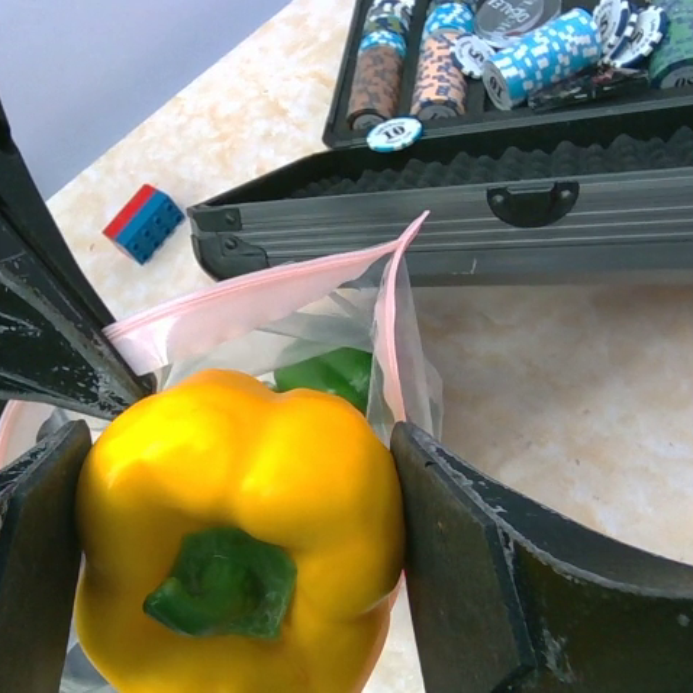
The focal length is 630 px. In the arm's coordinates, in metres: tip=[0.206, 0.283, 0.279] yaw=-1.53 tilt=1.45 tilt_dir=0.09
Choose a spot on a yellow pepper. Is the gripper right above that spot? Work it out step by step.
Yellow pepper: at (238, 505)
Where the gripper would land: (246, 435)
Error right in the picture: about 0.009 m
Error up in the picture: about -0.025 m
Picture right, in the arm's axes = (cos(yaw), sin(yaw)) = (cos(-1.53), sin(-1.53)) = (0.041, -0.999)
Picture up, in the arm's axes = (-sin(yaw), cos(yaw)) = (0.999, 0.041)
Move = error right * picture right + error up * picture up = 0.009 * (0.041, -0.999) + (-0.025) * (0.999, 0.041) = (-0.025, -0.010) m
Goal = tip + move = (0.206, 0.283) + (-0.025, -0.010) = (0.181, 0.273) m
Distance to move = sqrt((-0.025)^2 + (-0.010)^2) = 0.027 m
Lined up (within 0.02 m)? 0.027 >= 0.02, so no
